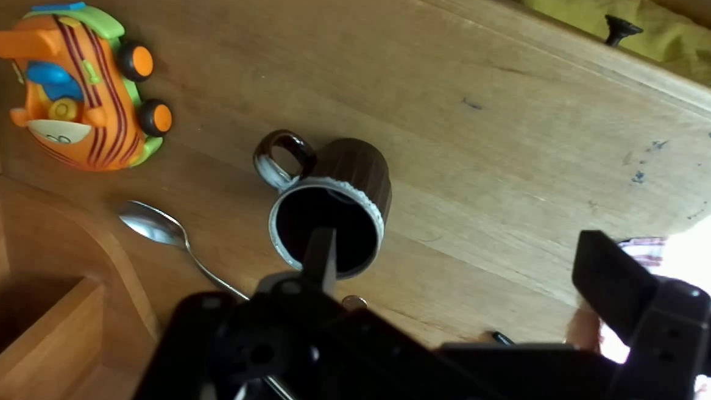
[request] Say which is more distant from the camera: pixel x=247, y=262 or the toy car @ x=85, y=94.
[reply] pixel x=247, y=262
